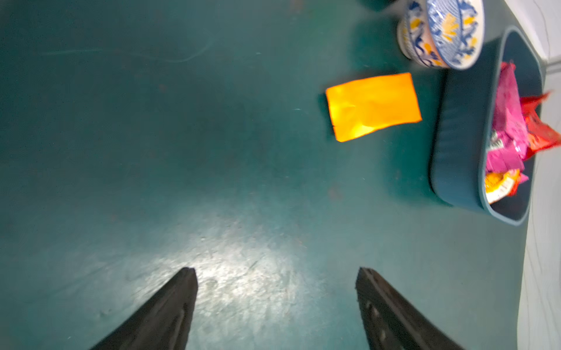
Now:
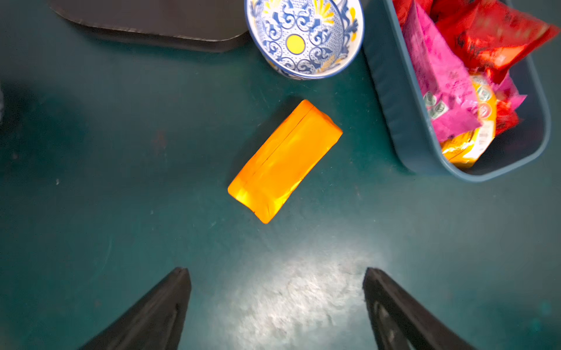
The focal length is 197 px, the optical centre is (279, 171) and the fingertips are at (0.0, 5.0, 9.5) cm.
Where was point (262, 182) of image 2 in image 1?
[356, 105]
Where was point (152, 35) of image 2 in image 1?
out of view
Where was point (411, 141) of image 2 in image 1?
[457, 159]
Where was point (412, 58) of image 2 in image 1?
[493, 99]
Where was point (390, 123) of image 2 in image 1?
[439, 143]
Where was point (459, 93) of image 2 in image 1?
[517, 138]
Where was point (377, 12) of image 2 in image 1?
[487, 52]
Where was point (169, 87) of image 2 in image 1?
out of view
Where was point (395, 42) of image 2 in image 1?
[491, 79]
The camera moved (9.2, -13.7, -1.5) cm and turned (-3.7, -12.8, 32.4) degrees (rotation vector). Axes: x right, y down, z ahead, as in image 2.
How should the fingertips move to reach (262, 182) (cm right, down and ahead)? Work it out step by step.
In image 1: (356, 105)
Lens distortion: small
Corrected for the turn = (356, 105) rotated by (3.7, 12.8, -32.4) degrees = (353, 35)
Disparity in y = 35 - 182 = -147 px
Pixels from centre = 35 - 171 = -136 px
Depth = (focal length * move down - pixels from centre * move ahead) / disparity = (197 * (-13.7) - (-136) * (-1.5)) / (-147) = (-2698.9 - 204) / (-147) = -2902.9 / (-147) = 19.7 cm
Right of the camera = (x - centre x) * depth / focal length = (262 - 279) * 19.7 / 197 = -1.7 cm
Down from the camera = (y - centre y) * depth / focal length = (182 - 171) * 19.7 / 197 = 1.1 cm
From the fingertips = (right, down, depth) - fingertips = (-1.7, 1.1, 19.7) - (0.0, 5.0, 9.5) = (-1.7, -3.9, 10.2) cm
Between the fingers? no
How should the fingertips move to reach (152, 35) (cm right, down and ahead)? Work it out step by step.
In image 1: out of view, so can't triangulate
Depth by eye ≈ 19.1 cm
Right of the camera ≈ -12.3 cm
Down from the camera ≈ -12.4 cm
From the fingertips = (right, down, depth) - fingertips = (-12.3, -12.4, 19.1) - (0.0, 5.0, 9.5) = (-12.3, -17.4, 9.6) cm
Between the fingers? no
